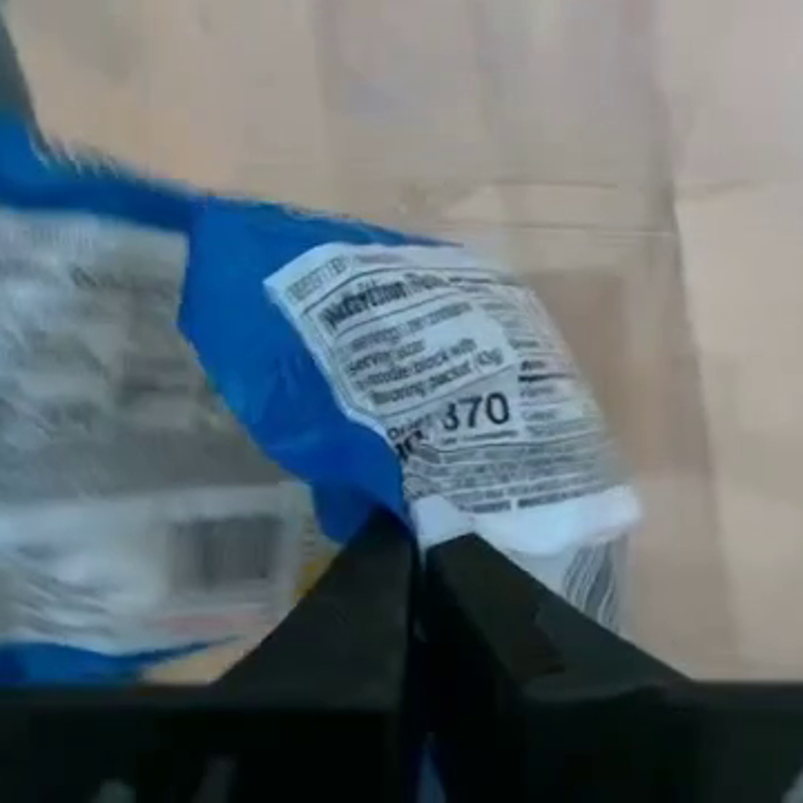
The left-right offset of the blue packet located at (373, 424) with respect to the end effector is 0.6 cm left.
In the camera picture, the jaws need to travel toward the blue packet located at (373, 424) by going up.
From the lens, the blue packet located at (373, 424) is about 10.2 cm away.
